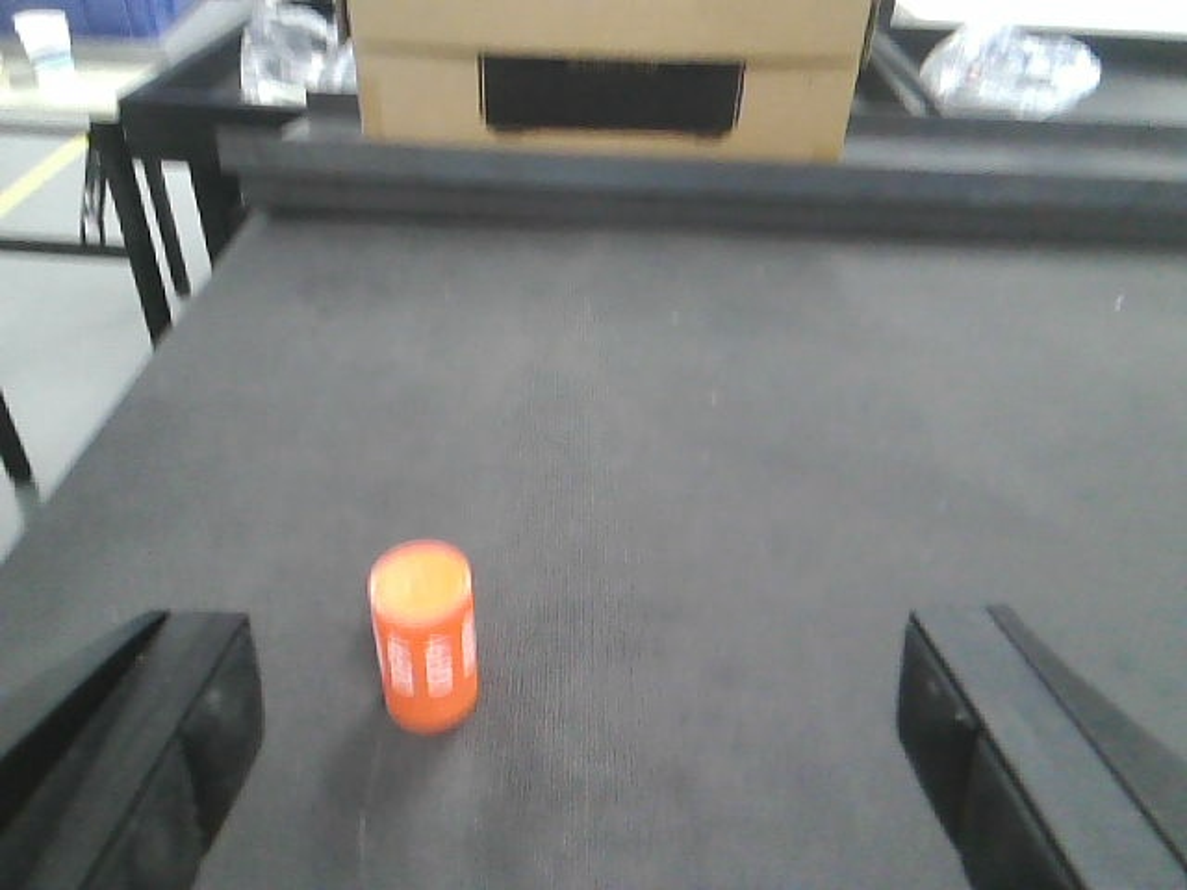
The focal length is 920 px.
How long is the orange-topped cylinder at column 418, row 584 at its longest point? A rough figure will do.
9 cm
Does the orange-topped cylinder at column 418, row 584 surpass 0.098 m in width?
No
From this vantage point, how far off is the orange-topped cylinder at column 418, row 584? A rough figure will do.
41 cm
